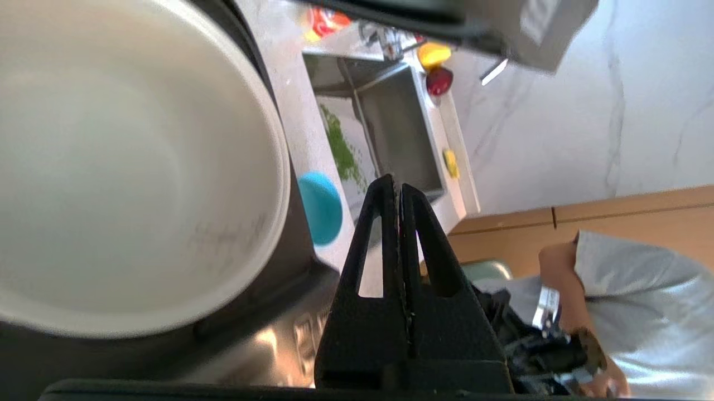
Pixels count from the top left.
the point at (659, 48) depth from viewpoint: 0.85 m.
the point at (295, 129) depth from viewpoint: 0.60 m.
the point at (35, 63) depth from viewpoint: 0.26 m.
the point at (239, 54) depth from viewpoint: 0.31 m.
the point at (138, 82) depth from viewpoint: 0.32 m.
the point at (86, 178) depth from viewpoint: 0.29 m.
